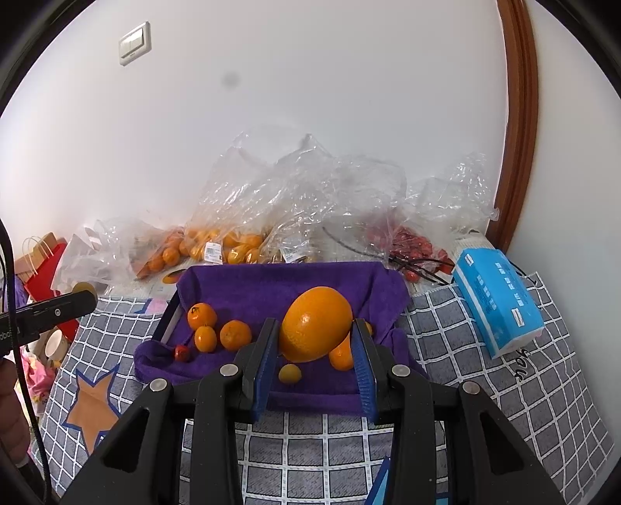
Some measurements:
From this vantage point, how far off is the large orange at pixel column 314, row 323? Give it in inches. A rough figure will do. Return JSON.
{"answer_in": 4}
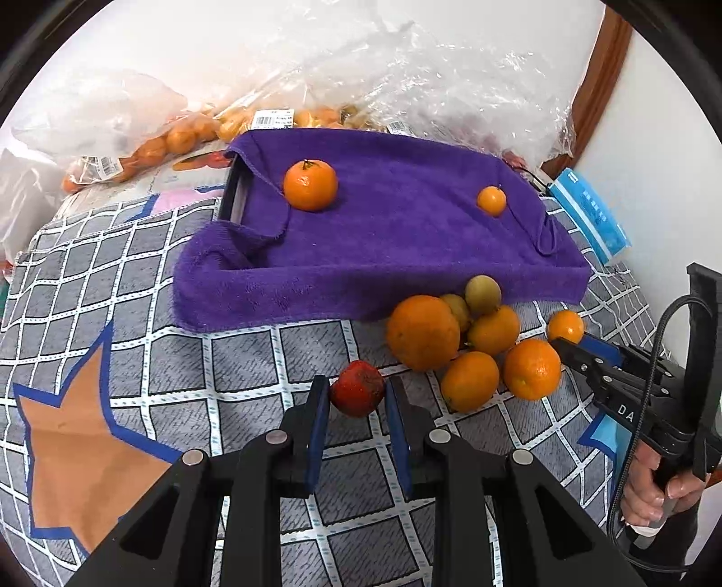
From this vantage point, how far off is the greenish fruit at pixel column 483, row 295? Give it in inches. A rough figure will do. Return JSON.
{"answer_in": 6}
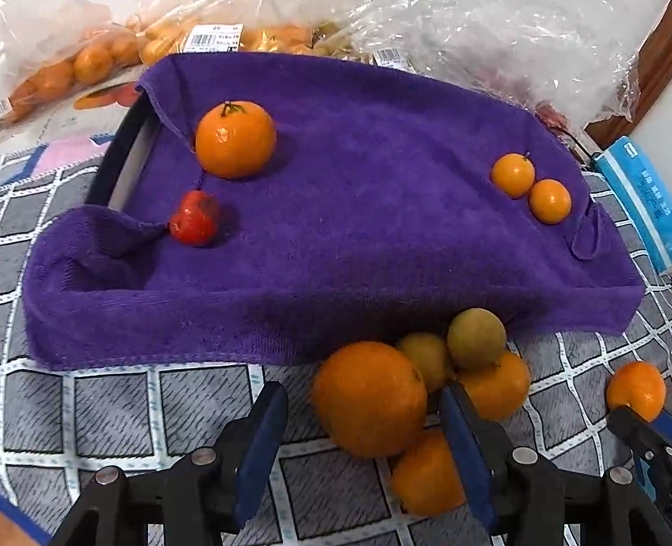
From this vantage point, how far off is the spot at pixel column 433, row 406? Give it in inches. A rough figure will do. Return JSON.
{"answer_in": 5}
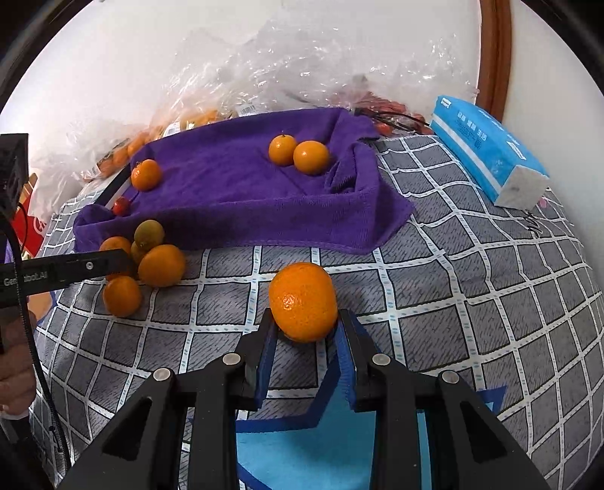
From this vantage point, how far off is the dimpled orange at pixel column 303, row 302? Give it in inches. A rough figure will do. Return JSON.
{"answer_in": 4}
